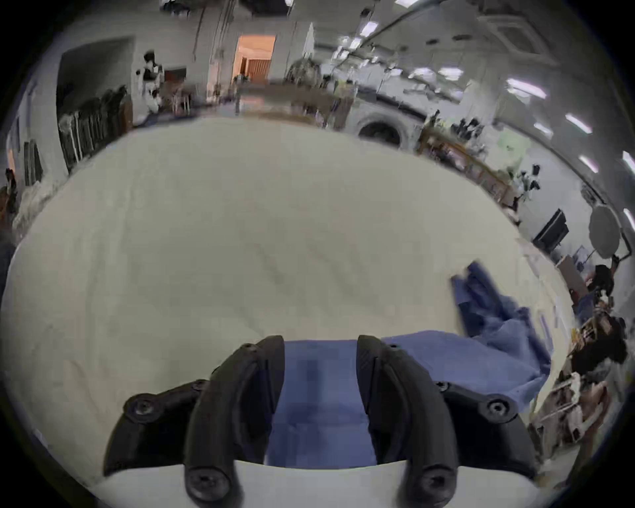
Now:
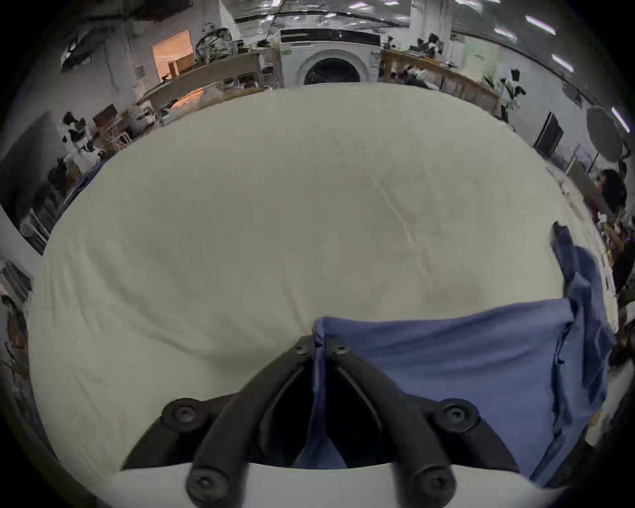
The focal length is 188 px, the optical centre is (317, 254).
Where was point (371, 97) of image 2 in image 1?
[407, 163]
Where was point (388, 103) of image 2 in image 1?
[415, 169]
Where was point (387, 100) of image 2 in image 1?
[415, 167]
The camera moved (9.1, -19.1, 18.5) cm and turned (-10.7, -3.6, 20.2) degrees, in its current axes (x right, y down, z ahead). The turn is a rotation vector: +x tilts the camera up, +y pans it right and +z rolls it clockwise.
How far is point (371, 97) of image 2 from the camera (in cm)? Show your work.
Match in image 1: (407, 163)
Lens distortion: too large to triangulate
Depth ≈ 35.0 cm
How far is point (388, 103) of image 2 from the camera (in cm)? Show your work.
Match in image 1: (415, 169)
Lens distortion: too large to triangulate
Depth ≈ 33.3 cm
